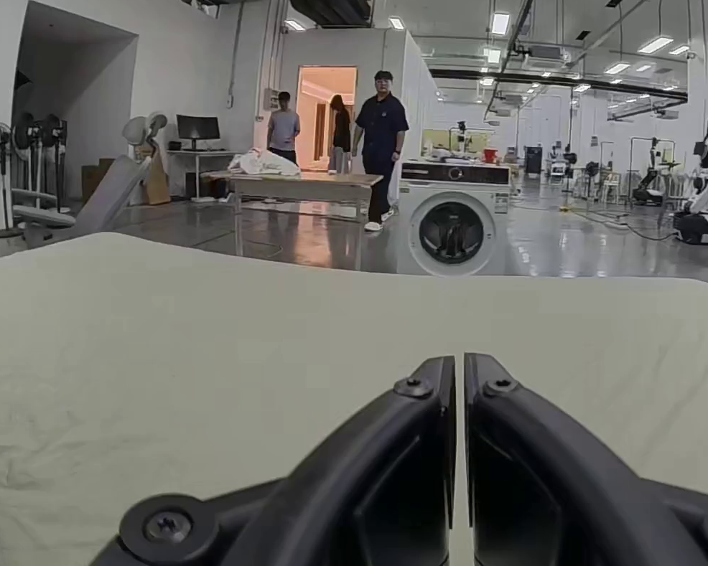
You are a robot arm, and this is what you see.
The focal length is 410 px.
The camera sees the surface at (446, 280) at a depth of 1.054 meters.
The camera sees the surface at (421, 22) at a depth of 7.372 meters.
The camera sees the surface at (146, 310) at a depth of 0.801 meters.
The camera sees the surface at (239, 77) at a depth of 6.369 meters.
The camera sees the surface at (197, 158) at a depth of 5.846 meters.
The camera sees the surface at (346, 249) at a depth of 3.787 meters.
